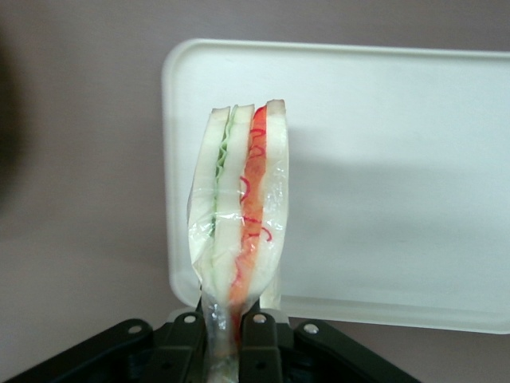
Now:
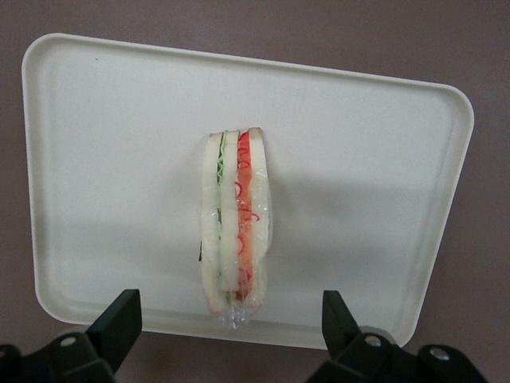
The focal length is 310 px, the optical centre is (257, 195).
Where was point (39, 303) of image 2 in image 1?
[172, 290]
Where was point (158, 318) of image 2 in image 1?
[281, 303]
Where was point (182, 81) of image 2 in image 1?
[312, 76]
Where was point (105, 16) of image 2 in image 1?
[239, 19]
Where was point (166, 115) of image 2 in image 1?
[295, 109]
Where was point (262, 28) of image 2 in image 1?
[393, 16]
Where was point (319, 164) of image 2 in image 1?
[446, 149]
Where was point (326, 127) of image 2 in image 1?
[455, 111]
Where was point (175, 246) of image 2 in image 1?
[300, 235]
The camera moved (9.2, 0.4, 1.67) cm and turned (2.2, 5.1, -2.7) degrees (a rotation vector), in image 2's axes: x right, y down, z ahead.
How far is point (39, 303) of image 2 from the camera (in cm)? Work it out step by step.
Same point in image 1: (172, 290)
Lens distortion: small
Corrected for the turn = (172, 290) rotated by (-2.2, -5.1, 2.7) degrees = (135, 301)
Parallax in x = 135 - 39 = 96 px
Pixels from centre = 135 - 257 = -122 px
Depth = (focal length * move right - pixels from centre * move ahead) / parallax = (310 * 9.2 - (-122) * 1.67) / 96 = (2852 - (-203.74)) / 96 = 3055.74 / 96 = 31.8 cm
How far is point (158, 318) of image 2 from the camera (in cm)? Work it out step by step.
Same point in image 1: (281, 303)
Lens distortion: small
Corrected for the turn = (281, 303) rotated by (-2.2, -5.1, 2.7) degrees = (248, 317)
Parallax in x = 248 - 158 = 90 px
Pixels from centre = 248 - 257 = -9 px
Depth = (focal length * move right - pixels from centre * move ahead) / parallax = (310 * 9.2 - (-9) * 1.67) / 90 = (2852 - (-15.03)) / 90 = 2867.03 / 90 = 31.9 cm
